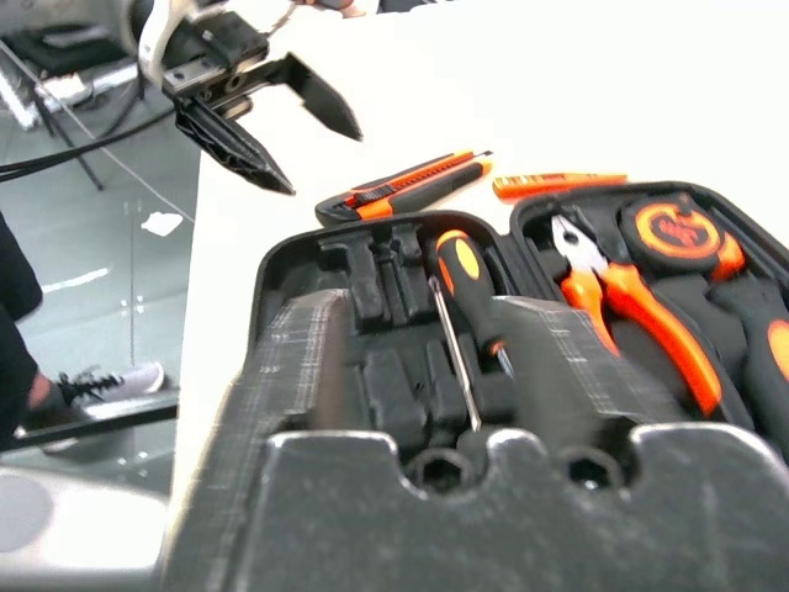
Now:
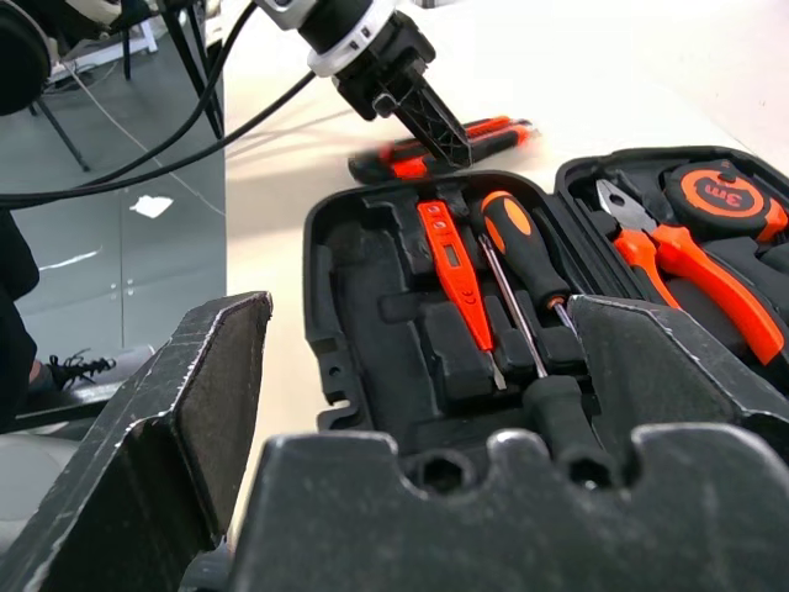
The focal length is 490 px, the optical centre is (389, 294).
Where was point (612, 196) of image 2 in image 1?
[566, 234]
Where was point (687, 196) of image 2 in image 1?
[641, 234]
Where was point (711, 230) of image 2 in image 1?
[663, 268]
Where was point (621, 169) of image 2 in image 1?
[578, 205]
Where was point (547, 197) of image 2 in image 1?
[499, 238]
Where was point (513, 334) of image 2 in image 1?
[451, 382]
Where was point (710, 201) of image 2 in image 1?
[664, 239]
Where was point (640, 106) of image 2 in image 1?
[610, 134]
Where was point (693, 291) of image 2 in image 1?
[638, 334]
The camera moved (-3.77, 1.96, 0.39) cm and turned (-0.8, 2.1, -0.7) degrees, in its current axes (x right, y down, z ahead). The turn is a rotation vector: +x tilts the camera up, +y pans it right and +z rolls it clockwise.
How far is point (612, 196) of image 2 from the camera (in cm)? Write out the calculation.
Same point in image 1: (566, 234)
Lens distortion: small
Without the rotation = (566, 234) rotated by (0.8, -2.1, 0.7) degrees = (547, 230)
Disparity in x = 547 - 612 = -65 px
Pixels from centre = 547 - 389 = 158 px
Depth = (focal length × move right - pixels from centre × move ahead) / disparity = (490 × (-3.77) - 158 × 0.39) / (-65) = (-1847.3 - 61.62) / (-65) = -1908.92 / (-65) = 29.4 cm
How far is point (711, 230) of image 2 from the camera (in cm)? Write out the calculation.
Same point in image 1: (663, 268)
Lens distortion: small
Without the rotation = (663, 268) rotated by (0.8, -2.1, 0.7) degrees = (640, 265)
Disparity in x = 640 - 711 = -71 px
Pixels from centre = 640 - 389 = 251 px
Depth = (focal length × move right - pixels from centre × move ahead) / disparity = (490 × (-3.77) - 251 × 0.39) / (-71) = (-1847.3 - 97.89) / (-71) = -1945.19 / (-71) = 27.4 cm
